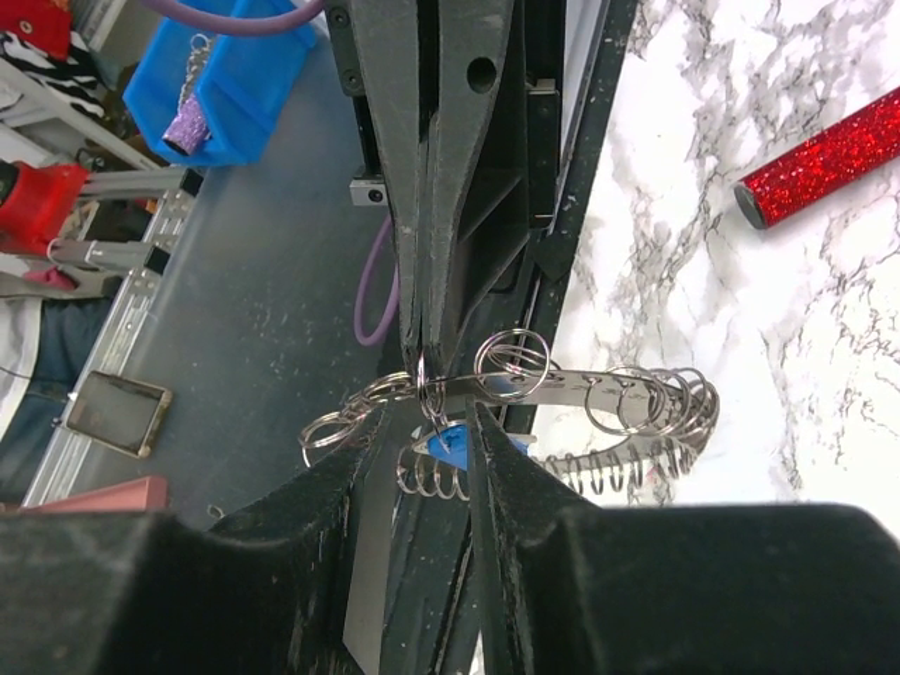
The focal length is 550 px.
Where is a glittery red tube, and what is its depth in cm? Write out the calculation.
Position in the image: (854, 146)
Edges: (813, 136), (841, 186)
Apparent span = sqrt((841 - 813)^2 + (186 - 136)^2) = 57 px
True span: about 3.8 cm
Depth = focal length * true span / apparent span = 550 * 3.8 / 57 = 36.7 cm
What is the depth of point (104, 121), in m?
1.708
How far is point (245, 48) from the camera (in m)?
0.645
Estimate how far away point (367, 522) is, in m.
0.098
